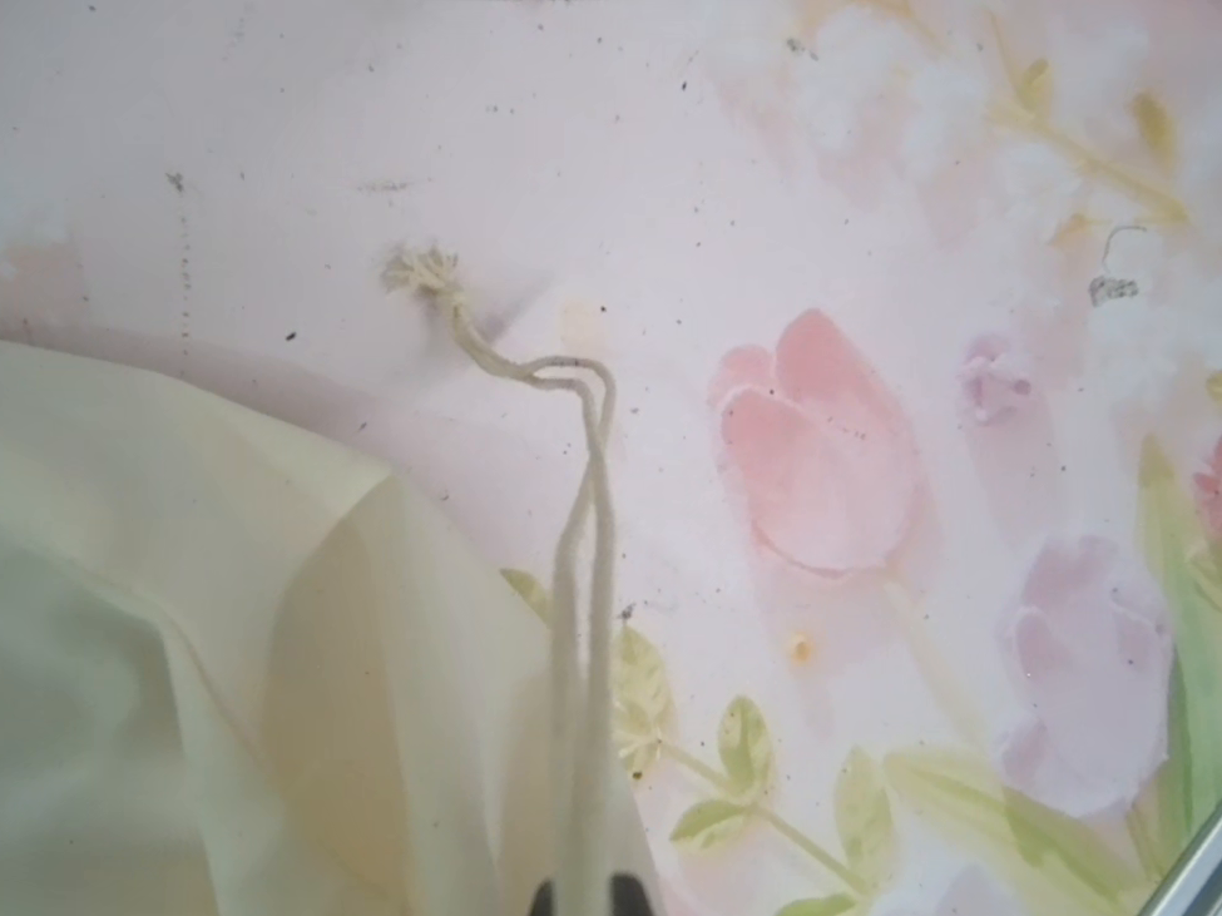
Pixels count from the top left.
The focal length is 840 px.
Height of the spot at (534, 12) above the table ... 0.0 inches
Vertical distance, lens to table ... 7.9 inches
